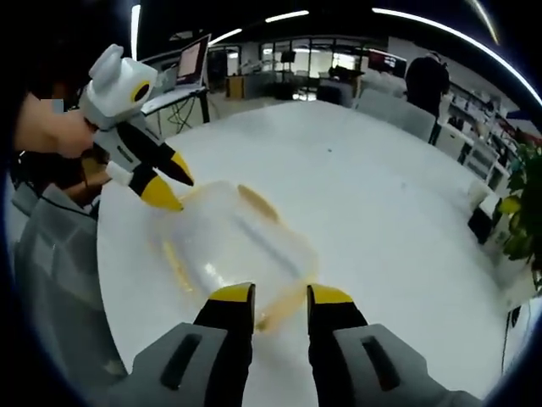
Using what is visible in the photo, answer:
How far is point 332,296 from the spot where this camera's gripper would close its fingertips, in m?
0.040

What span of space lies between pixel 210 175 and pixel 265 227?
0.185m

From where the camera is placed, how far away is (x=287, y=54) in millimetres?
3459

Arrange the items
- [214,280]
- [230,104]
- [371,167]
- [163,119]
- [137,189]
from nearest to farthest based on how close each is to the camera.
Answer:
[137,189], [214,280], [371,167], [163,119], [230,104]

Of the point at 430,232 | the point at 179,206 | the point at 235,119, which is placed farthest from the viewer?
the point at 235,119

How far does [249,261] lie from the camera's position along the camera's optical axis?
0.220 meters

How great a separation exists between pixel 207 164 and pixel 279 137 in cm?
22.5

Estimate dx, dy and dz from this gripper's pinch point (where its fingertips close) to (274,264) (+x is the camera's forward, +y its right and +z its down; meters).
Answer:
(0.090, -0.016, 0.017)

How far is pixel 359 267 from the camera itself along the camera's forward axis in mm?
210

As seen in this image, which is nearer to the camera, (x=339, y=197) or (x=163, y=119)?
(x=339, y=197)

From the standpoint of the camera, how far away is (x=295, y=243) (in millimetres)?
240

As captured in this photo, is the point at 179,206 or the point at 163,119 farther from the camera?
the point at 163,119

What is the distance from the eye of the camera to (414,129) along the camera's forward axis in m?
0.652

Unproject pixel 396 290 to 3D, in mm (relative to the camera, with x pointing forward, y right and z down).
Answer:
(179, 155, 111)

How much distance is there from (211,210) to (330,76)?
5177 mm

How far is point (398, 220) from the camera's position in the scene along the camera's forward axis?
0.266 meters

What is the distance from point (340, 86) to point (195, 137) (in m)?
4.554

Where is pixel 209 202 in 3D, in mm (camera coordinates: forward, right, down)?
(299, -122, -7)

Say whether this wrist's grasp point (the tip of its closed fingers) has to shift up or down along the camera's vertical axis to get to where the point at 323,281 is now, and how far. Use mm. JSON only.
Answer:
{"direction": "down", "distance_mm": 35}

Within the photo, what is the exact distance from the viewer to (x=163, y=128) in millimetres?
834

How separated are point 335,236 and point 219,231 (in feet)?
0.559

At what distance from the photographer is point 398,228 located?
254 millimetres

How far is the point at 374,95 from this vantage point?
75.4 cm

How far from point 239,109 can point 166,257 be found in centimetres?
394.3

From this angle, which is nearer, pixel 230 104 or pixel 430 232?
pixel 430 232

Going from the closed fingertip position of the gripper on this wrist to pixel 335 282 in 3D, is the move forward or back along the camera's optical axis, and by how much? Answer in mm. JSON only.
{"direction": "forward", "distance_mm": 69}

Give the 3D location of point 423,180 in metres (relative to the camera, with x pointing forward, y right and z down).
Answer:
(0.364, 0.392, -0.071)
